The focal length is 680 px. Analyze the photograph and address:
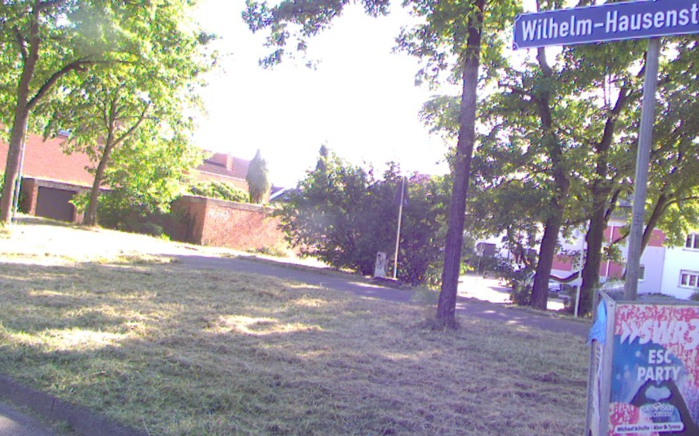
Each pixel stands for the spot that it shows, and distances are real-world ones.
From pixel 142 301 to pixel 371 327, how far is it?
10.3 ft

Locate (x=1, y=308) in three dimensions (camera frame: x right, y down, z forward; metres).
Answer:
(-3.76, 0.95, 7.70)

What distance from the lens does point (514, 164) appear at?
2486cm

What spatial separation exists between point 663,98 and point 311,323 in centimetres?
655

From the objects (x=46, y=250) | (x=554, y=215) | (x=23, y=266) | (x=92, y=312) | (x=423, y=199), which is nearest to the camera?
(x=92, y=312)

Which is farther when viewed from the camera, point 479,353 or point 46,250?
point 46,250

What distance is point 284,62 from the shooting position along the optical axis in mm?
11686

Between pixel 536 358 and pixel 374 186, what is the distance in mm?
16216

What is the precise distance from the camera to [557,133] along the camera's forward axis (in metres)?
22.3

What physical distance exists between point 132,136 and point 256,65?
62.3ft

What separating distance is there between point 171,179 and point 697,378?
29.6 m

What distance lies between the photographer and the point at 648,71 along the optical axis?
3330mm

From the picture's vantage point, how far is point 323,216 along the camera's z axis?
24275 millimetres

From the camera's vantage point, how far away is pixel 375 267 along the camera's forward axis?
22.5 meters

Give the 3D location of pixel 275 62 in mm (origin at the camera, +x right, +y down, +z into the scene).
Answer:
(-1214, -2488, 11544)

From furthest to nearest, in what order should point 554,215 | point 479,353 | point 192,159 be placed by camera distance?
point 192,159
point 554,215
point 479,353

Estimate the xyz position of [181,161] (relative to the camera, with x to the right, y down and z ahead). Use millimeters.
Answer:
(-7024, -2260, 29481)

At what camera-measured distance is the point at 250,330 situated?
8.15 m

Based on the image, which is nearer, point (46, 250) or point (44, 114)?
point (46, 250)

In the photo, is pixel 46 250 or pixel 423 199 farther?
pixel 423 199

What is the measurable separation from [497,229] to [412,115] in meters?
5.04

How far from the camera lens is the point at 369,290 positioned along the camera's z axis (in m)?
17.2

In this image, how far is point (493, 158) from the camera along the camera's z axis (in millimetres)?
25803
